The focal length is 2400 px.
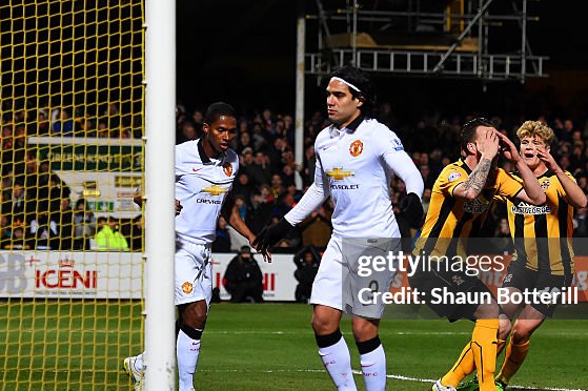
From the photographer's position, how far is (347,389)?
15.4 m

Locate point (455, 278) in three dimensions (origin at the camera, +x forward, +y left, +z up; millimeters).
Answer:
(17607, -1186, -605)

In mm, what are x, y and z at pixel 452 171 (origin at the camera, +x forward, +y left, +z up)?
(17767, -1175, 175)

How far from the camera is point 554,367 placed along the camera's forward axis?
24726 millimetres

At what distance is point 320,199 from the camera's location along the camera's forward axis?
52.9 ft

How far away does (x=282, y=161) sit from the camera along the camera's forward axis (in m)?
51.8

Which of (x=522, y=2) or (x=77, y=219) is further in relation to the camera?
(x=522, y=2)

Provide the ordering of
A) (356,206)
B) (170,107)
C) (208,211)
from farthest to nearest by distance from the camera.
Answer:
(208,211) → (356,206) → (170,107)

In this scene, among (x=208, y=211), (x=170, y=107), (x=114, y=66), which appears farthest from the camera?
(x=114, y=66)

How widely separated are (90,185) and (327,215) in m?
10.7

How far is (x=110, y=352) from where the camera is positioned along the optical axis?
82.8ft

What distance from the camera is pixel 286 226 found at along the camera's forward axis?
16.0 m

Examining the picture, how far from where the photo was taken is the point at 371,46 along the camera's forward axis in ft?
170

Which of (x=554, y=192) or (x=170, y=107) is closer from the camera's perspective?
(x=170, y=107)

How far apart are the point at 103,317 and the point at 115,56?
24078 mm

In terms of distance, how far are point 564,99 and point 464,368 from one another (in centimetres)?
5673

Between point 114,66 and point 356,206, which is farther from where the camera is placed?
point 114,66

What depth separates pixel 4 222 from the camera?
41.9 metres

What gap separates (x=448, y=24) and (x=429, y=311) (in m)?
18.3

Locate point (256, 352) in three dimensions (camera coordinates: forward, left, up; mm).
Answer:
(26997, 426, -1769)

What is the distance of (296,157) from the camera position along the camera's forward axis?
171ft

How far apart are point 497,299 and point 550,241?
0.70 metres

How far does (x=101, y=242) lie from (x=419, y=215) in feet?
92.6
